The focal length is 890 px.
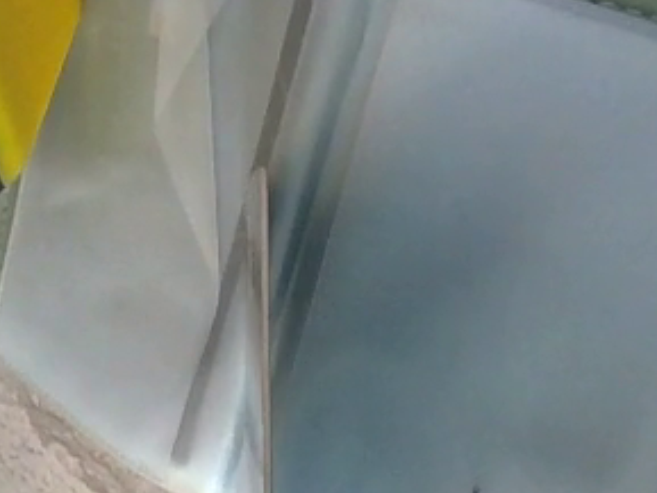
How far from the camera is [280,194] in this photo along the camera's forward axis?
0.146 meters

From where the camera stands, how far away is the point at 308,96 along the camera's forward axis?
0.460 ft

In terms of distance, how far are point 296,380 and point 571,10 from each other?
70 mm

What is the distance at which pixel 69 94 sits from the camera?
0.173 meters

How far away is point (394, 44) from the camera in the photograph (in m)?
0.131

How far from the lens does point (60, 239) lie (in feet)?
0.591

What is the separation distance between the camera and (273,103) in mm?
144

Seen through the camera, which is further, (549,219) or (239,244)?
(239,244)

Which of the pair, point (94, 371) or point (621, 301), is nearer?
point (621, 301)

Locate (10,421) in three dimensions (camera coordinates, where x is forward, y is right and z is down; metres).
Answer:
(0.200, -0.074, 0.041)

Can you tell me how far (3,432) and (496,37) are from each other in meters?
0.146

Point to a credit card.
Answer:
[262, 369]

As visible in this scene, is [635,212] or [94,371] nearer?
[635,212]

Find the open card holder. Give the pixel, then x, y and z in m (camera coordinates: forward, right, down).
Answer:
[619,319], at (0.117, 0.037, 0.009)

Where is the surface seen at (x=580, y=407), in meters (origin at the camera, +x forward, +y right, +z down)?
(0.120, 0.033, 0.022)

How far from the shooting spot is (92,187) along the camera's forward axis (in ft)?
0.565

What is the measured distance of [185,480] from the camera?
0.550 ft

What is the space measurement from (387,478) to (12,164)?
0.254 ft

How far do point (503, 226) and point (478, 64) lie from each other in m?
0.022
